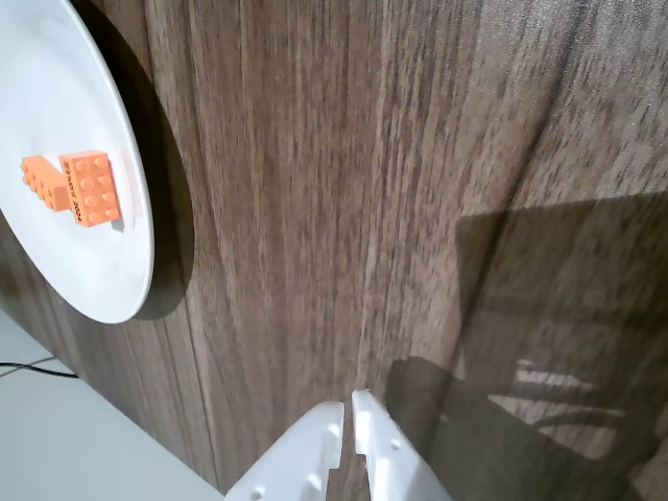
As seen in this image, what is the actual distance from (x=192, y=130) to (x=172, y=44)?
0.033 metres

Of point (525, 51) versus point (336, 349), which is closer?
point (525, 51)

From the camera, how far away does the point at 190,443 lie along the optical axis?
29.1 cm

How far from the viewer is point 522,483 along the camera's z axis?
0.129 metres

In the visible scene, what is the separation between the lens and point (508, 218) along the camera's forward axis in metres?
0.100

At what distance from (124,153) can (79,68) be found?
45 millimetres

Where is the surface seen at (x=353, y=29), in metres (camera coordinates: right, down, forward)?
(0.014, -0.071, 0.106)

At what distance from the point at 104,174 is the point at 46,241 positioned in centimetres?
11.0

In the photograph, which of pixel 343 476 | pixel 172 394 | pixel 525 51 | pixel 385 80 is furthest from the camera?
pixel 172 394

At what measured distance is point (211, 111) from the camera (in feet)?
0.492

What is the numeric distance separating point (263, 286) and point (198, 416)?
147 millimetres

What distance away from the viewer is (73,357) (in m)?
0.397

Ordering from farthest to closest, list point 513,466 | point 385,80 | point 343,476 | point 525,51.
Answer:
point 343,476, point 513,466, point 385,80, point 525,51

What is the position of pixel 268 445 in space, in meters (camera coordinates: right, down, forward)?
(-0.022, 0.103, 0.218)

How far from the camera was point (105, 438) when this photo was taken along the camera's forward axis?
350 mm

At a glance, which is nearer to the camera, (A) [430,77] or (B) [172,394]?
(A) [430,77]

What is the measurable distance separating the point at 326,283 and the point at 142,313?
6.50 inches

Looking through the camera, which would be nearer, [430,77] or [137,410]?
[430,77]

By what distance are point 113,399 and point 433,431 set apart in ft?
1.111

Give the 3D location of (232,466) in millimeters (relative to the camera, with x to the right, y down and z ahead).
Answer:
(-52, 138, 259)

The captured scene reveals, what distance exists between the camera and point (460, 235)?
0.109 metres

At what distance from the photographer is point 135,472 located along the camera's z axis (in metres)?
0.324

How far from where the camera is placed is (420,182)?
111 millimetres
